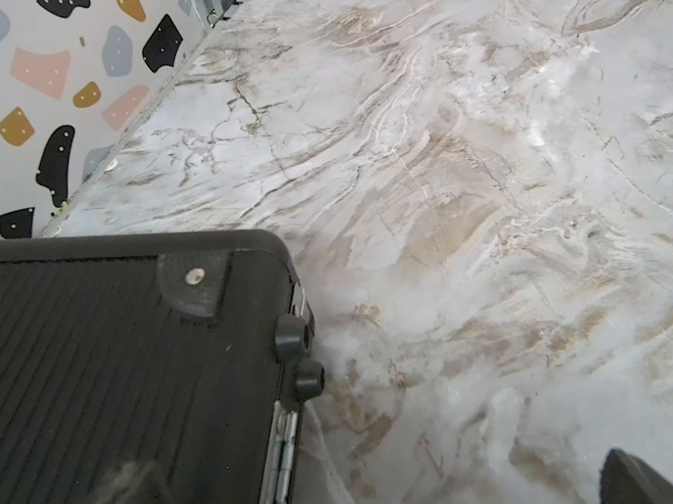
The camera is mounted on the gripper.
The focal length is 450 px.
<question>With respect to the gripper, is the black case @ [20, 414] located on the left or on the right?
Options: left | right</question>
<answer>left</answer>
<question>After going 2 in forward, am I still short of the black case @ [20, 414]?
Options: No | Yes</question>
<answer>No</answer>
